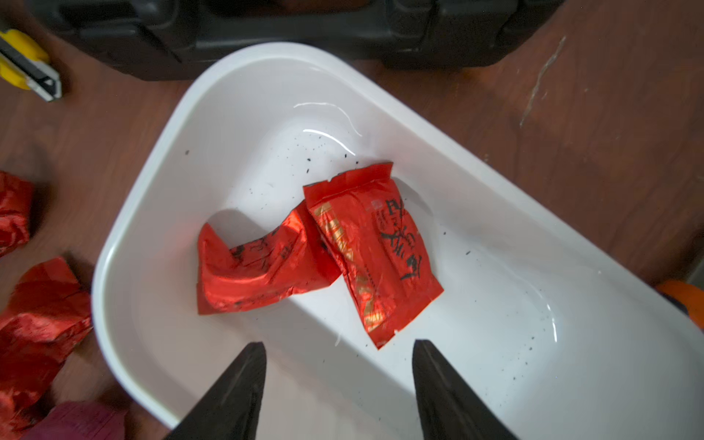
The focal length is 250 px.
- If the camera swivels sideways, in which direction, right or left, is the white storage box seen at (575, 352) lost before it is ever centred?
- Left.
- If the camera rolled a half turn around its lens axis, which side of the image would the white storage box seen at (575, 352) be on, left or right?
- Left.
